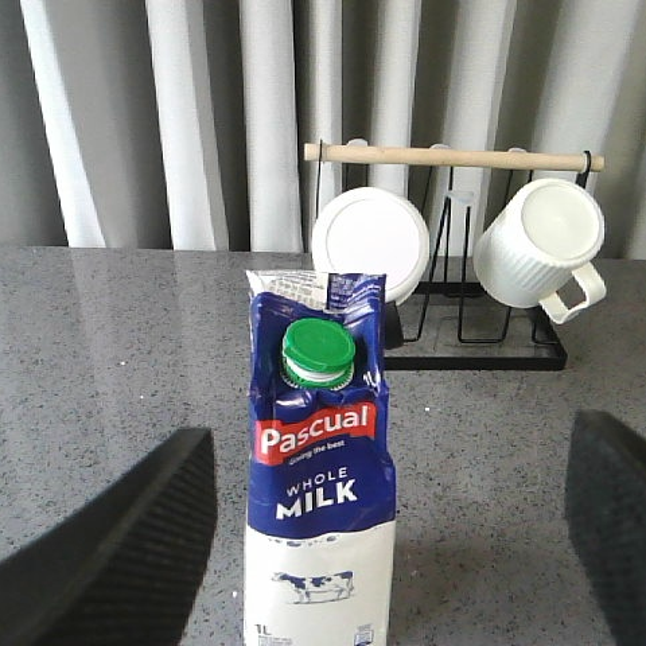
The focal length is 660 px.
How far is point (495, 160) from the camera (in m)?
0.534
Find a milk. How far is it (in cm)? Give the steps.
Location: (320, 466)
Edges: (250, 457), (390, 458)
Apparent size = √((390 - 250)² + (458 - 457)²) = 140 px
Physical size ≈ 6.0 cm
Distance from the camera = focal length × physical size / apparent size = 660 × 6.0 / 140 = 28.3 cm
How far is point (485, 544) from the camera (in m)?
0.425
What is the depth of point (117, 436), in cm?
47.7
